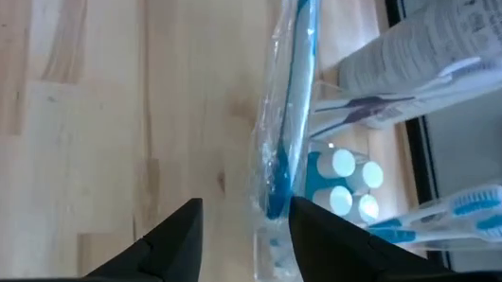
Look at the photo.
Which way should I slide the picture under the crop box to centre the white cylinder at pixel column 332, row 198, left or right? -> left
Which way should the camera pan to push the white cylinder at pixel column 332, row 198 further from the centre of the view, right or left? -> left
